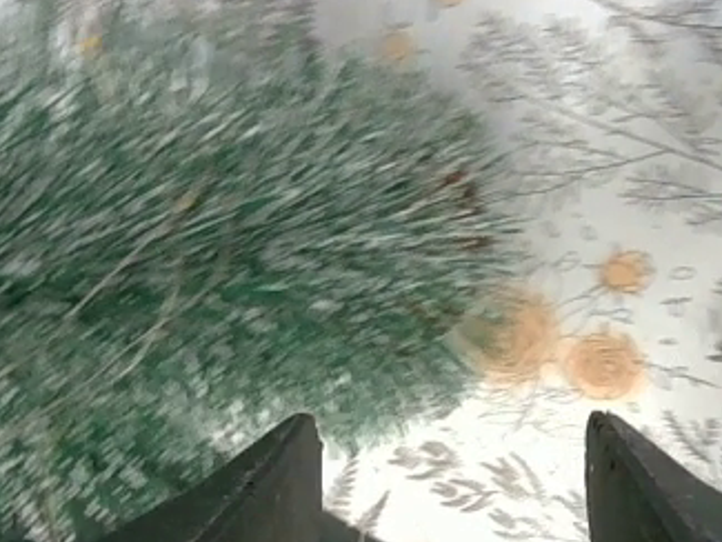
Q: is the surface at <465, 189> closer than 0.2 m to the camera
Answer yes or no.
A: No.
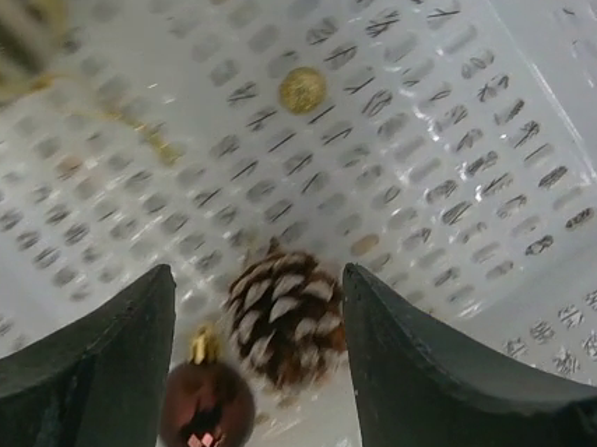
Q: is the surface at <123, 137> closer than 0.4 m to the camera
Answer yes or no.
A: Yes.
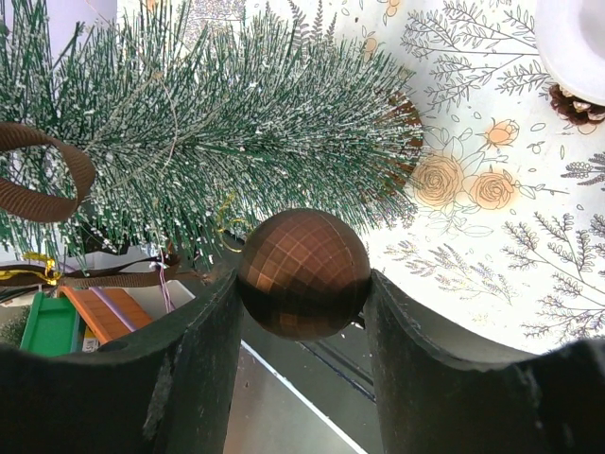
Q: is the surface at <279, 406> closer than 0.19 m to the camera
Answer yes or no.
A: No.
